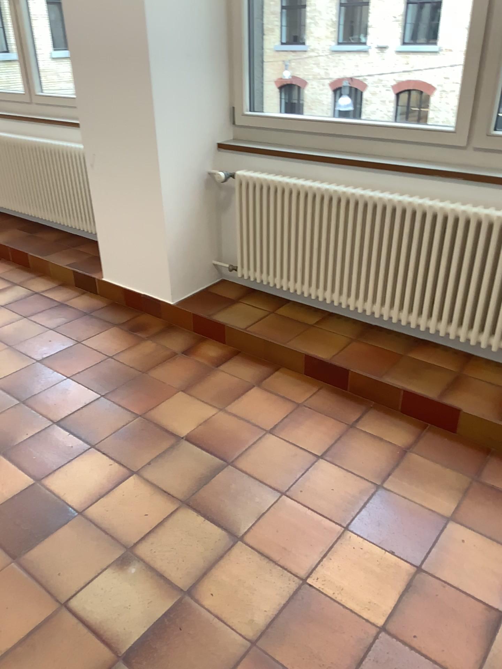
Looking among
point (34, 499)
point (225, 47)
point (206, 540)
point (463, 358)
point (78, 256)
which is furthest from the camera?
point (78, 256)

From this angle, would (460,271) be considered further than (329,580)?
Yes

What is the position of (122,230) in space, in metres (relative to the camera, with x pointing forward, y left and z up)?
(3.20, 0.73, 0.56)

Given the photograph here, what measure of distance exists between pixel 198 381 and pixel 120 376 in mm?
388

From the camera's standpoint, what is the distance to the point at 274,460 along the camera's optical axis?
2152 millimetres

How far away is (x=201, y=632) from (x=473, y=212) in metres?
1.83

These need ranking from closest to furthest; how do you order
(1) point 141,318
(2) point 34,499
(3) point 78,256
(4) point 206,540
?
(4) point 206,540 → (2) point 34,499 → (1) point 141,318 → (3) point 78,256

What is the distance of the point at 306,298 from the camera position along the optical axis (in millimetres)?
2990

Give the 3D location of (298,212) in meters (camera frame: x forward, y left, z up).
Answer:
(2.80, -0.24, 0.58)

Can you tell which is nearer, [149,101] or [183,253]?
[149,101]

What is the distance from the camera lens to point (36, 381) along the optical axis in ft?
8.69

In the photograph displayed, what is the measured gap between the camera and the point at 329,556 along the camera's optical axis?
1.74m

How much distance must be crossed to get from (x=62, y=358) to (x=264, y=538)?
5.07ft

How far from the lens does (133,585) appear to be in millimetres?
1656

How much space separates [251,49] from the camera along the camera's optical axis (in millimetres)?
3004

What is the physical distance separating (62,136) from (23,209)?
74cm

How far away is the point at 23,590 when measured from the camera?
5.39 feet

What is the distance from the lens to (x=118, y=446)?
222 centimetres

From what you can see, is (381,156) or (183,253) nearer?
(381,156)

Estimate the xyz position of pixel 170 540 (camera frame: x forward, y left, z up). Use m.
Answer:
(1.80, 0.26, -0.70)

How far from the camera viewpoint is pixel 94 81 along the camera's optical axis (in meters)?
2.90

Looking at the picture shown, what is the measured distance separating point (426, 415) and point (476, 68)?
143 centimetres

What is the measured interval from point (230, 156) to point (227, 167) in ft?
0.19
